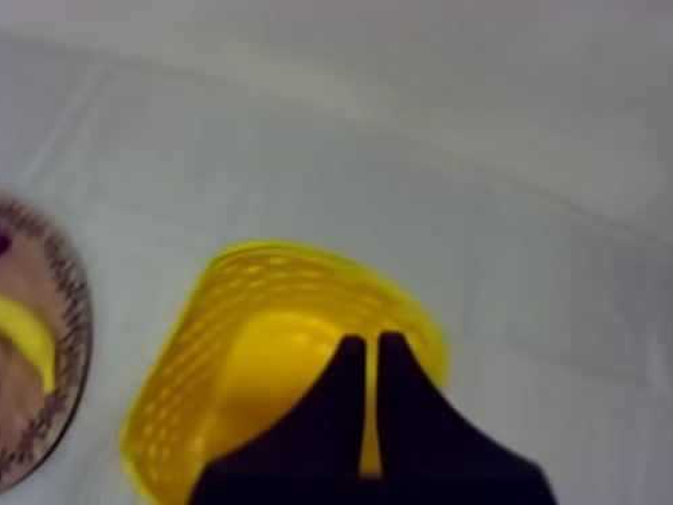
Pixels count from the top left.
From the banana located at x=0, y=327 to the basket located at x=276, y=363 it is 25.7cm.
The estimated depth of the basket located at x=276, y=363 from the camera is 43.1cm.
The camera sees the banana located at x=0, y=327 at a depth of 39.7cm.
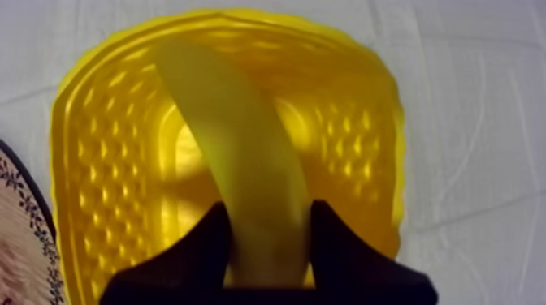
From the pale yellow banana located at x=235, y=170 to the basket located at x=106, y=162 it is 11.2cm.
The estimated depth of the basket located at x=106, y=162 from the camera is 17.9cm.
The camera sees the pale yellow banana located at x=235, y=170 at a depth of 11.8cm.
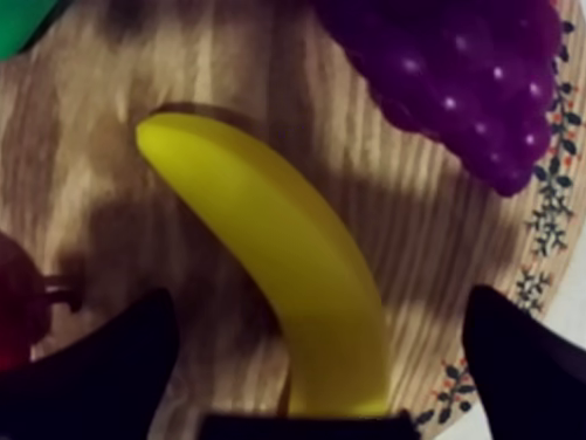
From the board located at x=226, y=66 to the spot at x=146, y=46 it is 2.6cm.
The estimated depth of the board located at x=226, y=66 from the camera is 13.1cm.
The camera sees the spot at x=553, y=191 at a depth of 14.6cm.
